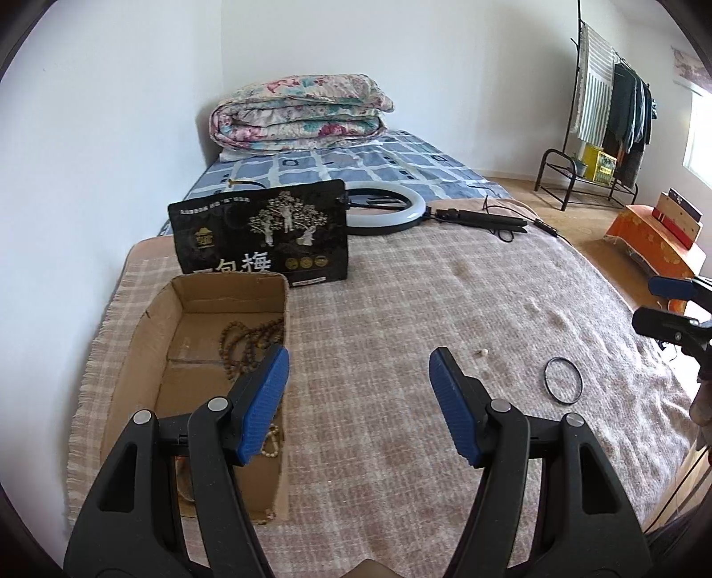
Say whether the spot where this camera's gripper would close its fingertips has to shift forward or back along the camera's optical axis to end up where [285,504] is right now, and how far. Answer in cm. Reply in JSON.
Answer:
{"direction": "forward", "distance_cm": 2.2}

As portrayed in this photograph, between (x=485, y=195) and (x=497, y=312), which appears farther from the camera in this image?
(x=485, y=195)

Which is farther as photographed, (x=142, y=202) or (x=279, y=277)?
(x=142, y=202)

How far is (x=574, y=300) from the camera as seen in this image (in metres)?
0.369

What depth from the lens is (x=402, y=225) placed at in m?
0.500

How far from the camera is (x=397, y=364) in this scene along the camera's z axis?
0.967 ft

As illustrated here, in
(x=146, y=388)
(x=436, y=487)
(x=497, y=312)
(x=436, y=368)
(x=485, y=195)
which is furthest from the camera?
(x=485, y=195)

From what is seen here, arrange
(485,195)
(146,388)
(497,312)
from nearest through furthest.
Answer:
(146,388)
(497,312)
(485,195)

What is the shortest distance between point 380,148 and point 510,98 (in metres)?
1.290

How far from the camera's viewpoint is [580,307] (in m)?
0.356

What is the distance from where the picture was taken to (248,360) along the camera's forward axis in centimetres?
28.2

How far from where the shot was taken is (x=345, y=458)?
0.214 meters

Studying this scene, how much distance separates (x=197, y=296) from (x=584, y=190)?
9.891 ft

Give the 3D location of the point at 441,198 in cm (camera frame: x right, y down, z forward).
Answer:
(22.3, -21.6, 67.7)

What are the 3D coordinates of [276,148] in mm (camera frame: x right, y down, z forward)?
(-324, -529, 978)

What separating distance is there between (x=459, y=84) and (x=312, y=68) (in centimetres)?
91.7

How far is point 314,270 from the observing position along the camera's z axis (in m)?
0.371

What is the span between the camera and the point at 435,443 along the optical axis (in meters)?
0.222

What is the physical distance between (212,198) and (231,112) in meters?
0.805

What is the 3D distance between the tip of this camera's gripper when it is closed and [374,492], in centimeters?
16.3

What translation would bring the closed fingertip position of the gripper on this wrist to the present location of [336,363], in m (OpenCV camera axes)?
(-0.022, 0.057, 0.164)

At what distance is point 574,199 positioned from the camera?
167.9cm

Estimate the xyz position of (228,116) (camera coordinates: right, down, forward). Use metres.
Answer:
(-0.491, -0.628, 0.831)

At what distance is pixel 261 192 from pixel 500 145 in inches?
79.59

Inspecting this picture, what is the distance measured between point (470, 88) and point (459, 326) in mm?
1767

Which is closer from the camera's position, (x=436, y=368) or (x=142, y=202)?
(x=436, y=368)

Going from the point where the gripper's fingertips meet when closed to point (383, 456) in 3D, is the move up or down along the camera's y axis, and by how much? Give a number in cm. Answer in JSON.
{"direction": "down", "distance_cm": 12.8}
